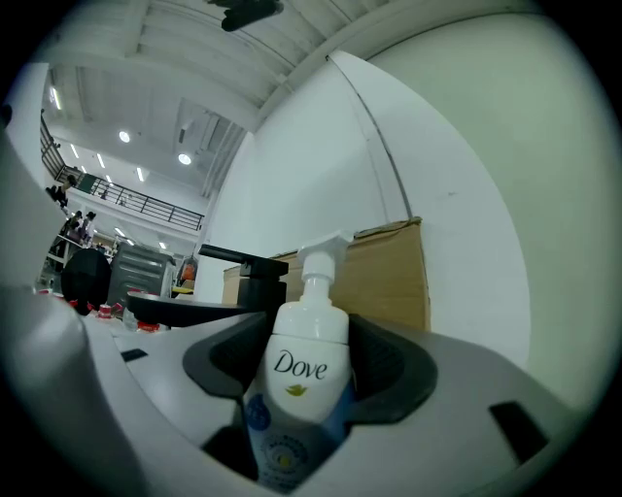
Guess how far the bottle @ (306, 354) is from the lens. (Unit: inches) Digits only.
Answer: 2.3
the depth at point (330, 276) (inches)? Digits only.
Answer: 3.8
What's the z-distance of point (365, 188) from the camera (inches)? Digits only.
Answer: 8.0
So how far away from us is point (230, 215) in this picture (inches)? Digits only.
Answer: 36.2
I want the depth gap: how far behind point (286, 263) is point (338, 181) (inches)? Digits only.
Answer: 3.1
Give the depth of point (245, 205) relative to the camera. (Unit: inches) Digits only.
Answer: 27.1
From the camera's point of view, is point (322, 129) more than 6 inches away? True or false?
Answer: true
